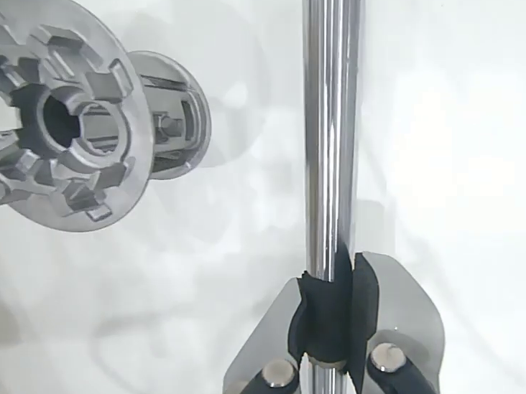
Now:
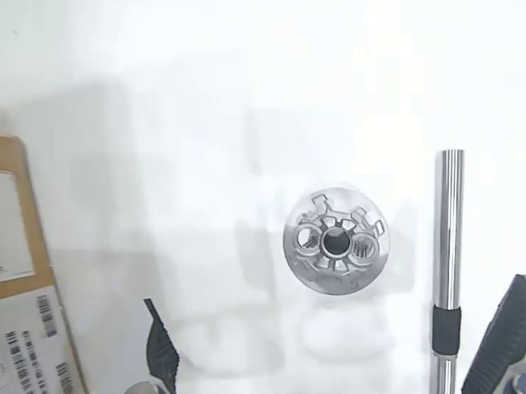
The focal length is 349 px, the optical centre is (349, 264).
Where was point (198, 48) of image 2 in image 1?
out of view
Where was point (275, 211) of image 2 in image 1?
hidden
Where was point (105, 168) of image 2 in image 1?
out of view
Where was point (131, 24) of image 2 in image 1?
out of view
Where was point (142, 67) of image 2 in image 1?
out of view
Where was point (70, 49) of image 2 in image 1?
out of view
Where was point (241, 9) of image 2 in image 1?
out of view
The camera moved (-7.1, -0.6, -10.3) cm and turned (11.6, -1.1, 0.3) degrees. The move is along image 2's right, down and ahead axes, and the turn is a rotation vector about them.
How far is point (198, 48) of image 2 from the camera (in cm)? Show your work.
Match in image 1: out of view, so can't triangulate
Depth by eye ≈ 22.4 cm
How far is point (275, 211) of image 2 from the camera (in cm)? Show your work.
Match in image 1: hidden, so can't triangulate
Depth by eye ≈ 24.4 cm
